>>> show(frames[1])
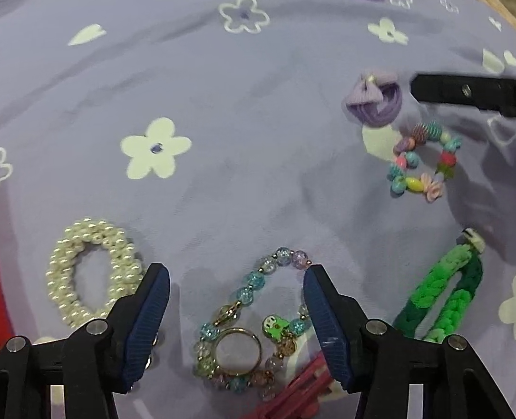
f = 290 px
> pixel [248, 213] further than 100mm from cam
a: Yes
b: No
a: Yes
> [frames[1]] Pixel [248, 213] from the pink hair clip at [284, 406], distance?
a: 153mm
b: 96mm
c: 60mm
b: 96mm
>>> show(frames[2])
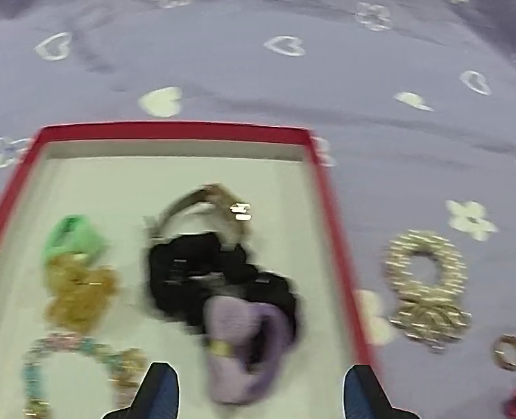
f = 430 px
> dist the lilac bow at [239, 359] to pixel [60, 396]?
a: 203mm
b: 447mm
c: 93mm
c: 93mm
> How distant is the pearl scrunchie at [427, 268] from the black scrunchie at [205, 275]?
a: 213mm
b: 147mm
b: 147mm
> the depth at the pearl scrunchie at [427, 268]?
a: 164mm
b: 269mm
b: 269mm
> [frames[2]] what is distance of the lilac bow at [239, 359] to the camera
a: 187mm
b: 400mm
a: 187mm
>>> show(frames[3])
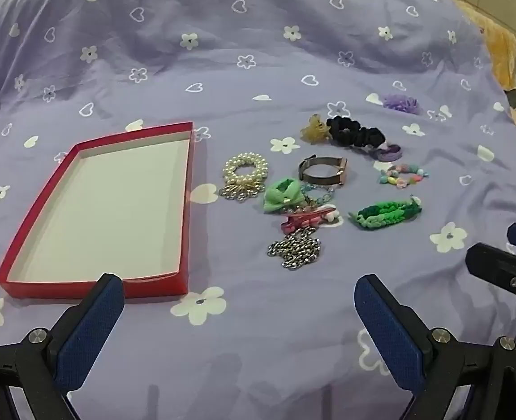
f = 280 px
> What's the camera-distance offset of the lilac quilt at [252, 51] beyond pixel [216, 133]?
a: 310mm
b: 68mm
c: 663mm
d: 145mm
d: 145mm
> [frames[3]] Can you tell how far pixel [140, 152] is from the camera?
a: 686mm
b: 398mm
b: 398mm
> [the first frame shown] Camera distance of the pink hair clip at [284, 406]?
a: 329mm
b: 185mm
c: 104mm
c: 104mm
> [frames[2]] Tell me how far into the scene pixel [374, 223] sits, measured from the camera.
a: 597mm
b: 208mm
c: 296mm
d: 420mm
c: 296mm
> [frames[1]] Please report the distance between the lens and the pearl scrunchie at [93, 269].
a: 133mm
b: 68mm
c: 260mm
a: 133mm
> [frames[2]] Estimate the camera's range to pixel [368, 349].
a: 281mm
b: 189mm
b: 189mm
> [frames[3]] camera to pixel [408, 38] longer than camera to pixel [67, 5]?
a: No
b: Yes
b: Yes
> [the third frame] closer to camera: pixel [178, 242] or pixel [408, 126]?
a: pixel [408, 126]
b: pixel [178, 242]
b: pixel [178, 242]
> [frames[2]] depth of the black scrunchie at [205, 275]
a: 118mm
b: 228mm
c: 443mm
b: 228mm
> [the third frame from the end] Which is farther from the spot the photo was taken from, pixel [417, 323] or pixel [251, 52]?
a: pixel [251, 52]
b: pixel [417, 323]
a: pixel [251, 52]
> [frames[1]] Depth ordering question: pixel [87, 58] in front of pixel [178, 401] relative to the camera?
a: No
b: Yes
a: No
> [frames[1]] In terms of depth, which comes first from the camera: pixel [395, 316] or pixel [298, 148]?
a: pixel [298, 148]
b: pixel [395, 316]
b: pixel [395, 316]
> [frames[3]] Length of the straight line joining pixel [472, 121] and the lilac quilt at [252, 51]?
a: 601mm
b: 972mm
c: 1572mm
a: 601mm
